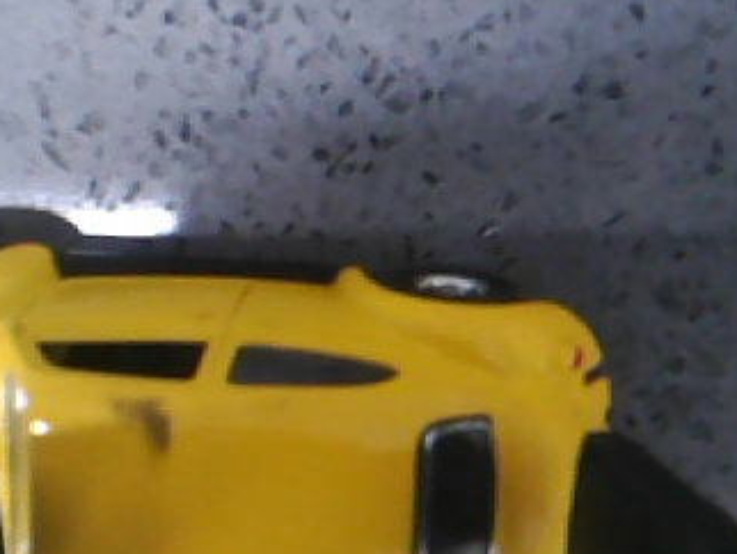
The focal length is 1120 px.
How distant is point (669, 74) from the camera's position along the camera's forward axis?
14.7cm

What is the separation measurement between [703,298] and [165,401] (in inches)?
2.91

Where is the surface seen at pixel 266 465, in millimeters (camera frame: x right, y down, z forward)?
(-11, 20, 121)

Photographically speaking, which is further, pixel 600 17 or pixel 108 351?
pixel 600 17

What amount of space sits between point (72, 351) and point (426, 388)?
40mm

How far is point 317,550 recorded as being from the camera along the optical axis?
123mm

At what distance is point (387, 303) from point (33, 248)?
46 millimetres

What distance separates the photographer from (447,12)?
0.146m

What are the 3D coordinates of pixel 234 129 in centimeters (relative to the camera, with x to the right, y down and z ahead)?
(-1.8, -2.0, 15.1)

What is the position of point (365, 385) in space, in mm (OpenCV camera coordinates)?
(0, 12, 125)

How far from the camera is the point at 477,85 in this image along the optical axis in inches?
5.84

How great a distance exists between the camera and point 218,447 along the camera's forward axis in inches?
4.74

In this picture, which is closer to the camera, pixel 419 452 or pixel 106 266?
pixel 419 452

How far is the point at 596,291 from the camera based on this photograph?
0.154 meters

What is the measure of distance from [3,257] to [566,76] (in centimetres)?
7.5

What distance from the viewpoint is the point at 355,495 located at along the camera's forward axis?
123 mm

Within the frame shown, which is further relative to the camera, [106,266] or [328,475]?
[106,266]

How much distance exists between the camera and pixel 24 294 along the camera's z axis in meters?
0.134

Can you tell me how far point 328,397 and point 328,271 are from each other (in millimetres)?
33

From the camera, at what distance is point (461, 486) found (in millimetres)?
126

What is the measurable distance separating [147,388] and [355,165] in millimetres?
46
